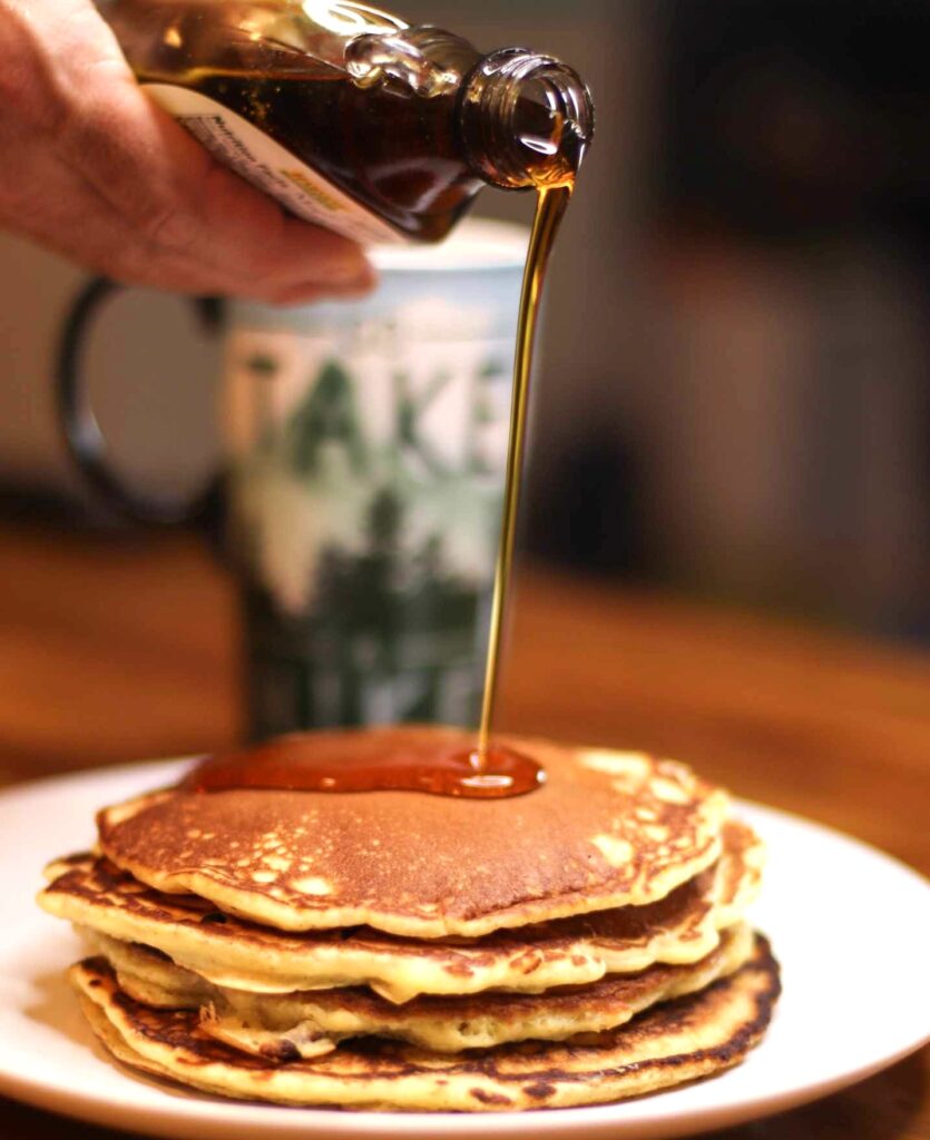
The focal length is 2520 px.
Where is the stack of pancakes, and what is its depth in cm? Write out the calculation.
Position in the image: (428, 940)
Opposite edges: (51, 911), (753, 934)
Size in the image = sqrt((753 - 51)^2 + (934 - 911)^2) = 702 px
Actual size: about 12.7 cm
Distance = focal length * actual size / size in the image = 2520 * 12.7 / 702 = 45.6 cm
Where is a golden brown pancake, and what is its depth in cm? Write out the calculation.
Position in the image: (410, 957)
Opposite edges: (50, 912), (741, 912)
Size in the image = 741 - 50 = 691 px
Actual size: about 12.4 cm
Distance = focal length * actual size / size in the image = 2520 * 12.4 / 691 = 45.2 cm
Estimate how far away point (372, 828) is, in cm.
46.6
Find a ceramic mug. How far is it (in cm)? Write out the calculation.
Position in the image: (355, 480)
Opposite edges: (332, 721), (378, 252)
Size in the image = sqrt((378 - 332)^2 + (721 - 252)^2) = 471 px
Actual size: about 11.9 cm
Distance = focal length * actual size / size in the image = 2520 * 11.9 / 471 = 63.7 cm
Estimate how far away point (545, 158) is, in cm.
47.0
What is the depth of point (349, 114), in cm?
48.8
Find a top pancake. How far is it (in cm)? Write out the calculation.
Position in the image: (430, 845)
Opposite edges: (106, 854), (717, 832)
Size in the image = sqrt((717 - 106)^2 + (854 - 832)^2) = 611 px
Actual size: about 11.3 cm
Distance = focal length * actual size / size in the image = 2520 * 11.3 / 611 = 46.6 cm
